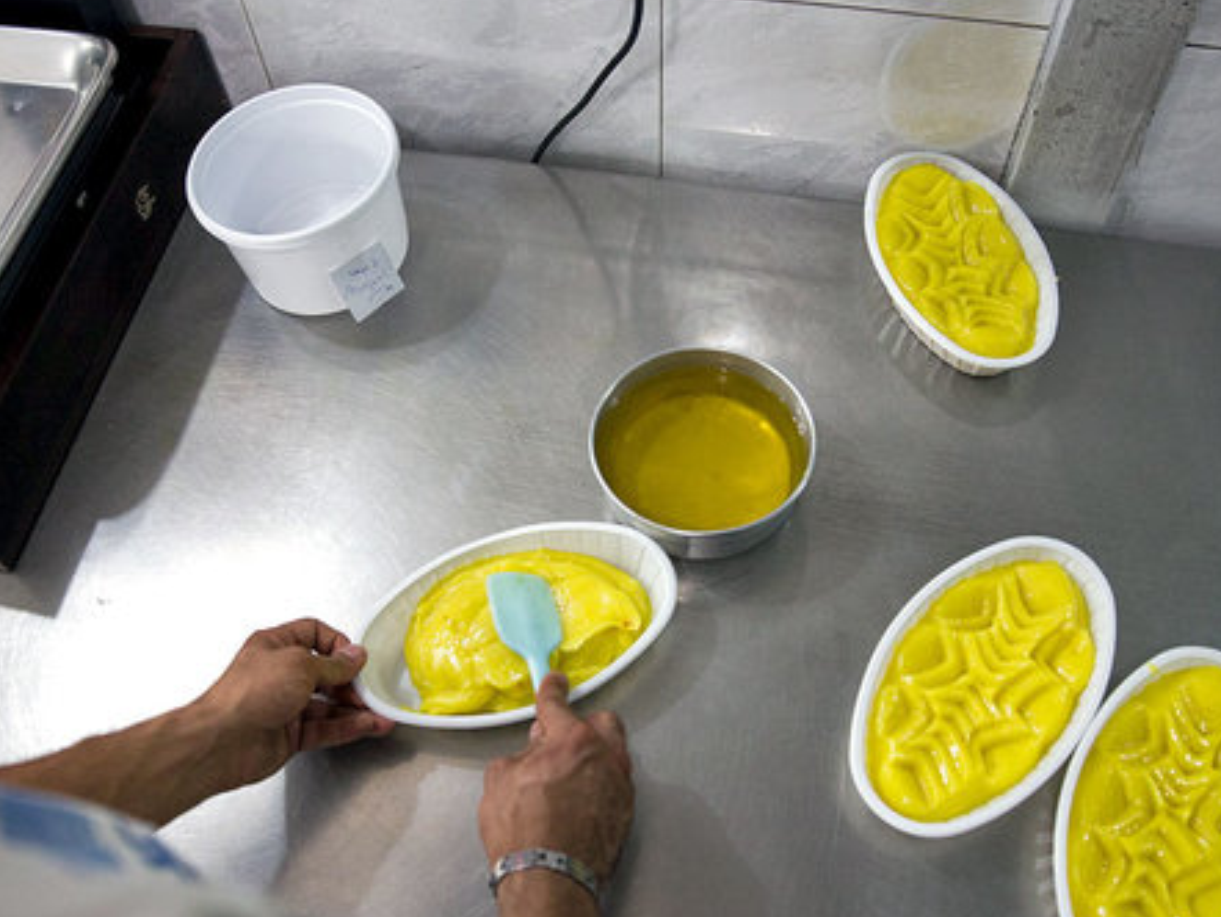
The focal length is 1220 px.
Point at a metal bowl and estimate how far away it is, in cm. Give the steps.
Location: (703, 537)
Endpoints: (686, 349), (722, 556)
Size in the image = √((722 - 686)² + (556 - 349)²) = 210 px
True size ≈ 13.3 cm
Distance = focal length × true size / size in the image = 1220 × 13.3 / 210 = 77.3 cm
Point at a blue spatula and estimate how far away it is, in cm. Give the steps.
Location: (526, 620)
Endpoints: (506, 573), (545, 675)
Size in the image = √((545 - 506)² + (675 - 573)²) = 109 px
True size ≈ 6.7 cm
Distance = focal length × true size / size in the image = 1220 × 6.7 / 109 = 75.0 cm
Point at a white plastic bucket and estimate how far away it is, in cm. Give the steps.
Location: (302, 191)
Endpoints: (288, 87), (316, 313)
Size in the image = √((316 - 288)² + (313 - 87)²) = 228 px
True size ≈ 17.3 cm
Distance = focal length × true size / size in the image = 1220 × 17.3 / 228 = 92.6 cm
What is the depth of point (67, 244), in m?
0.87
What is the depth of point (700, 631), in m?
0.79
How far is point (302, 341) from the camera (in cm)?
94.3
